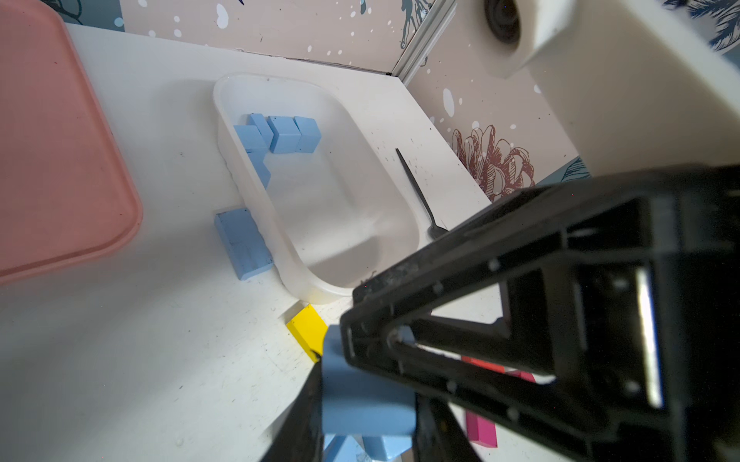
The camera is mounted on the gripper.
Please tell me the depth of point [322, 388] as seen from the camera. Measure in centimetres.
I'd say 8.2 centimetres.

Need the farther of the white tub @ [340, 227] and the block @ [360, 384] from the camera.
That's the white tub.

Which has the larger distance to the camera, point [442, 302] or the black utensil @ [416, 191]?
The black utensil @ [416, 191] is further away.

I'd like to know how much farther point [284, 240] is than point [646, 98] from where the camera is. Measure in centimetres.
That's about 14.0 centimetres.

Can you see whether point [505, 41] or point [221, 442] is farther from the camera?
That would be point [221, 442].

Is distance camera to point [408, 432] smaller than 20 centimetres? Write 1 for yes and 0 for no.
1

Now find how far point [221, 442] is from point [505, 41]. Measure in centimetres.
It's about 25.6 centimetres.

